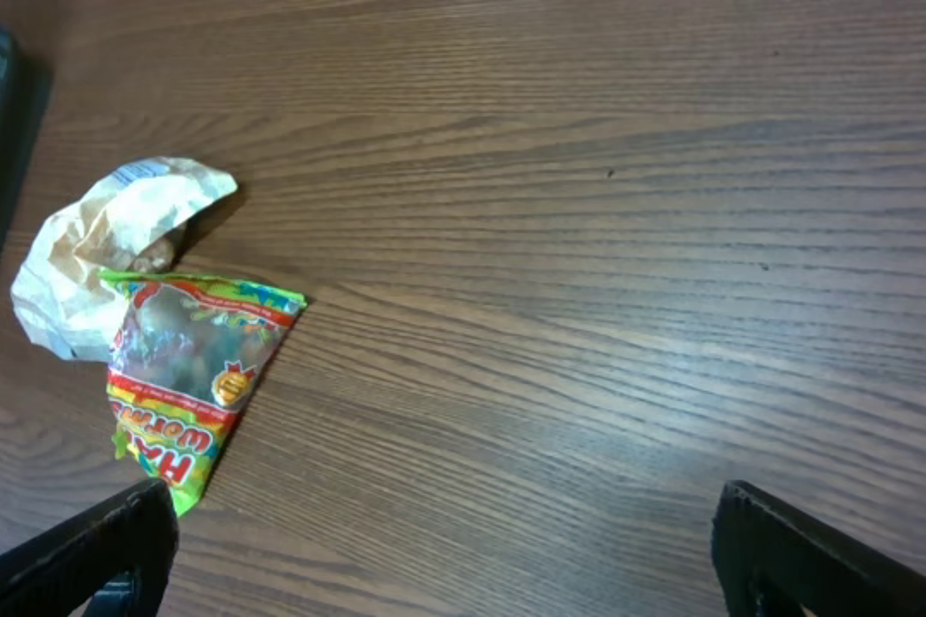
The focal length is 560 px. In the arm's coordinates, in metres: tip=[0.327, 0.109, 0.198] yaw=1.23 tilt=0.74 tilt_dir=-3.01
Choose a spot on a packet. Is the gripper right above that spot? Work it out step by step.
Packet: at (203, 328)
Where the gripper would land: (599, 456)
Offset right in the picture ≈ -0.244 m
Offset up in the picture ≈ 0.077 m
Picture right, in the arm's axes = (cos(yaw), sin(yaw)) = (cos(1.23), sin(1.23)) = (0.334, 0.942)
Picture up, in the arm's axes = (-sin(yaw), cos(yaw)) = (-0.942, 0.334)
Move = offset right * picture right + offset up * picture up = -0.244 * (0.334, 0.942) + 0.077 * (-0.942, 0.334) = (-0.154, -0.204) m
New position = tip + move = (0.327, 0.109) + (-0.154, -0.204) = (0.173, -0.095) m
Distance to move = sqrt((-0.154)^2 + (-0.204)^2) = 0.256 m
Lined up (within 0.02 m)? 0.256 >= 0.02, so no
